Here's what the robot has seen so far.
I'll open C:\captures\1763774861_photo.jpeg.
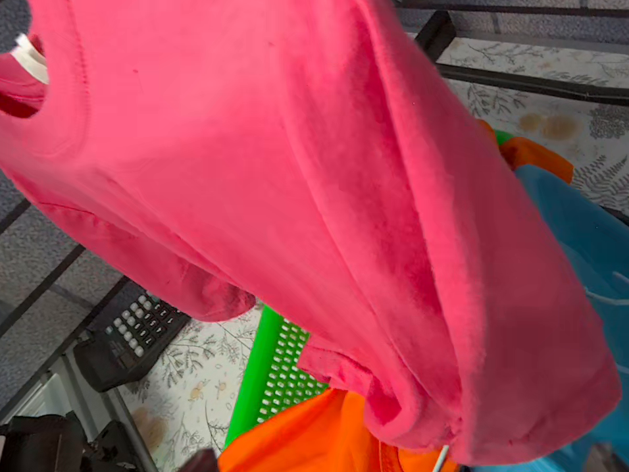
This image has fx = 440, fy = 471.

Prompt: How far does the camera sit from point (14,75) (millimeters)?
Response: ~261 millimeters

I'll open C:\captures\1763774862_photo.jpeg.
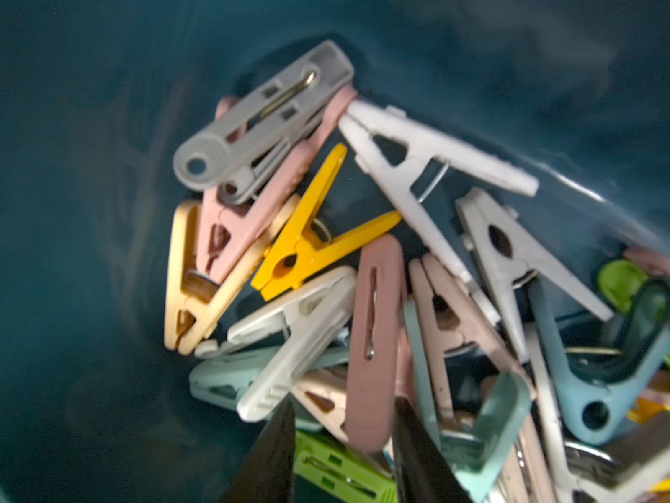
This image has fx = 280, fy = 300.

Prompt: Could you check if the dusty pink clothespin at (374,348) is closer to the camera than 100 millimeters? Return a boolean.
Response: True

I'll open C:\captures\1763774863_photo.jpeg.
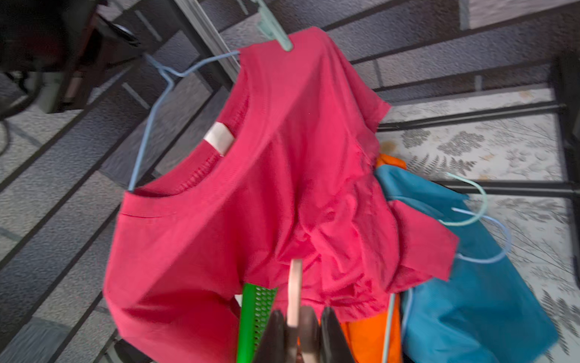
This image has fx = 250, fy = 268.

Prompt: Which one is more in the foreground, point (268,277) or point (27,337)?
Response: Point (268,277)

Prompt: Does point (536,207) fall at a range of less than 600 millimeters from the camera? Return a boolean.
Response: True

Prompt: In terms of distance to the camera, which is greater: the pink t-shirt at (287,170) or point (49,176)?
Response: Point (49,176)

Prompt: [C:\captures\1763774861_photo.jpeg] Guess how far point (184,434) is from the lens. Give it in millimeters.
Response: ~560 millimeters

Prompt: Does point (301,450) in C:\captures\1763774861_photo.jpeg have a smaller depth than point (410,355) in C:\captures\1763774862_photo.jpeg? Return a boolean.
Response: False

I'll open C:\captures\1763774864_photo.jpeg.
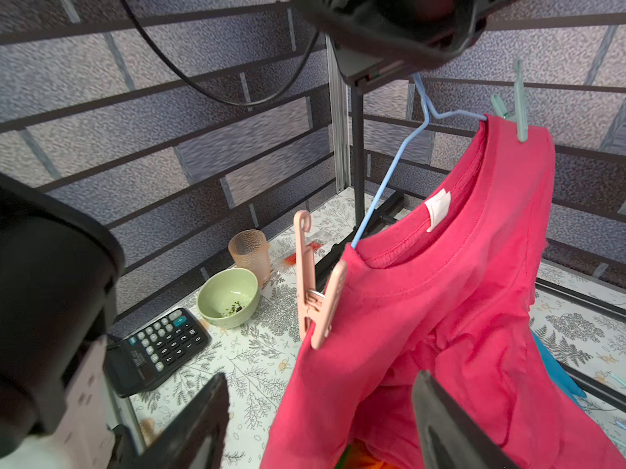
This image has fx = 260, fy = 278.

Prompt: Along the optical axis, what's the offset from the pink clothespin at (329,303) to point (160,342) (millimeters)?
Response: ~309 millimeters

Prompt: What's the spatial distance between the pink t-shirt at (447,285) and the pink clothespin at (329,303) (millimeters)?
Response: ~124 millimeters

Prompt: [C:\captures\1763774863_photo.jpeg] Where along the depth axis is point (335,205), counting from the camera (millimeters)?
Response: ~343 millimeters

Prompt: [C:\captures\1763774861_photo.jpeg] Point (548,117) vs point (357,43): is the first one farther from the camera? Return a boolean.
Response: True

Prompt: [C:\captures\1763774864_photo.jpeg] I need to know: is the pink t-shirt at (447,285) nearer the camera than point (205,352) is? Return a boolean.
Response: True

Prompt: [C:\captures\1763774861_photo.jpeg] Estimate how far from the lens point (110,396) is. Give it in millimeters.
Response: ~671 millimeters

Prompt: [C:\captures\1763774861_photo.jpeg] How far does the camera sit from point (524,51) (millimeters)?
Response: ~594 millimeters

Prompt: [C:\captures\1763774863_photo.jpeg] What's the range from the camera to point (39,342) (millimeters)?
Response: ~538 millimeters

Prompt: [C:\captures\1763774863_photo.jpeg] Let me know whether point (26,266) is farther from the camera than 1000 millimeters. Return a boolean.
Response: False

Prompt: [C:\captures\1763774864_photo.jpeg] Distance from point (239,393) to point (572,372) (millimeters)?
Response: ~490 millimeters

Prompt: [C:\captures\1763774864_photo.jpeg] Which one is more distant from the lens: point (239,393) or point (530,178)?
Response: Point (239,393)

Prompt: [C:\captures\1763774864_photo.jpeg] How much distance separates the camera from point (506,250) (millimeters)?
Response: ~312 millimeters

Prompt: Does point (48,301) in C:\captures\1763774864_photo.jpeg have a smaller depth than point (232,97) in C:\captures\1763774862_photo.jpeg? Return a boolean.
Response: False

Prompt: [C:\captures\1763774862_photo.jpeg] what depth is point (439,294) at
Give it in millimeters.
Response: ~90 millimeters

